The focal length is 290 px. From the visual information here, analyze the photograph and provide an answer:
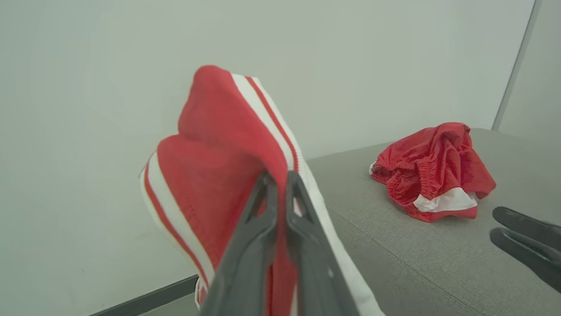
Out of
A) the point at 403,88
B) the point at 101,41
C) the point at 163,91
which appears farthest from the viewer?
the point at 403,88

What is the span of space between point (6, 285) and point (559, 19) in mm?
1814

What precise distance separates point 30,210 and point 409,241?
24.77 inches

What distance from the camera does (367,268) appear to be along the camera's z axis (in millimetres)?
456

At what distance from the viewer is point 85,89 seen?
446 mm

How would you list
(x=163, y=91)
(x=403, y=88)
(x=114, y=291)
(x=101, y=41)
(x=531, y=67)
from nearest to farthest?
(x=101, y=41), (x=163, y=91), (x=114, y=291), (x=403, y=88), (x=531, y=67)

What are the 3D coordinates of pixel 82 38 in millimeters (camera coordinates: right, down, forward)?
(-295, -179, 420)

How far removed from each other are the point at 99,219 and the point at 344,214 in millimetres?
465

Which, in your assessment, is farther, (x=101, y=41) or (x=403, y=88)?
(x=403, y=88)

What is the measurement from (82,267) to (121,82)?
376 mm

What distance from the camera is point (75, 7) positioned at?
1.307ft

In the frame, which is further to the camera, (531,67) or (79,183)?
(531,67)

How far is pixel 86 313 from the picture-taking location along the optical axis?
1.931 ft

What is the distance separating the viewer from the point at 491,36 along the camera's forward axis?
3.799 ft

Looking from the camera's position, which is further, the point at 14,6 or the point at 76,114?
the point at 76,114

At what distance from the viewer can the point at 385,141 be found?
39.40 inches

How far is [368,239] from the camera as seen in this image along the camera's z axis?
1.558 feet

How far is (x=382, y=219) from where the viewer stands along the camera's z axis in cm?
49.6

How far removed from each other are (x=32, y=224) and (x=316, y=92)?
2.118 ft

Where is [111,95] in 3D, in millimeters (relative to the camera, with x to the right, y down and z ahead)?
(-281, -105, 471)

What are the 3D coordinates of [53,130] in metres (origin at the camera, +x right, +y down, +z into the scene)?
(-0.359, -0.045, 0.438)

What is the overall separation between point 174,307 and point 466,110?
4.555 feet

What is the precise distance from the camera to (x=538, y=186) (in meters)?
0.64
